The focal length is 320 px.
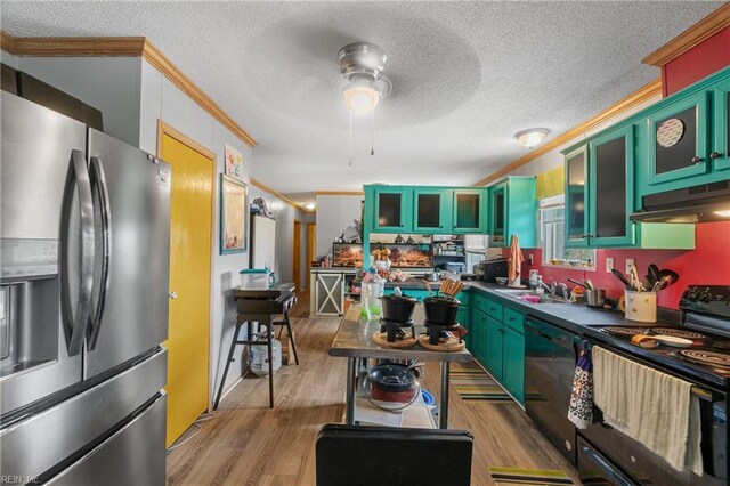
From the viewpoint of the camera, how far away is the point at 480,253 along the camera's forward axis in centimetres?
568

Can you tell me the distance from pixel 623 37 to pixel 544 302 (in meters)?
2.04

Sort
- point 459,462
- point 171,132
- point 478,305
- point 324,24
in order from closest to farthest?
point 459,462 → point 324,24 → point 171,132 → point 478,305

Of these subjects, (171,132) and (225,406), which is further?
(225,406)

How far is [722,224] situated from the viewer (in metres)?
1.74

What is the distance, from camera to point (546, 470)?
1.97 metres

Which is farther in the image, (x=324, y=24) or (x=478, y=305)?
(x=478, y=305)

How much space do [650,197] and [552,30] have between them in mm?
1085

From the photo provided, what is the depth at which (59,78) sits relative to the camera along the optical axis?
1.79 m

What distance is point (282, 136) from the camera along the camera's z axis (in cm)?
331

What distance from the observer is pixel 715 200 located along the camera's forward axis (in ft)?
4.63

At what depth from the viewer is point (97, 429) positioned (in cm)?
112

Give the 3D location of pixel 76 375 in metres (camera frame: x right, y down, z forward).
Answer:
(-0.94, 0.43, 1.05)

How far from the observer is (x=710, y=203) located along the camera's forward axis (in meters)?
1.44

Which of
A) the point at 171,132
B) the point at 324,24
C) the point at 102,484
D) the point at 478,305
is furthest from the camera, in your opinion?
the point at 478,305

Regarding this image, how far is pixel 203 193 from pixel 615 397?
2.85 m

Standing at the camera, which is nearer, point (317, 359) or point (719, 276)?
point (719, 276)

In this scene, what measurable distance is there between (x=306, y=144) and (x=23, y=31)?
2.22 m

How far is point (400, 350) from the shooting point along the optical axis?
4.16 feet

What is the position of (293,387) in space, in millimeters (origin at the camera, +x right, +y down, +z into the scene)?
(-684, 1384, 3076)

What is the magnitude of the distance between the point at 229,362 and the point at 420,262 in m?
4.18

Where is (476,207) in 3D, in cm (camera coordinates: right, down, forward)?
(159, -51, 458)

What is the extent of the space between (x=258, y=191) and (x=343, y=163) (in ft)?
8.03
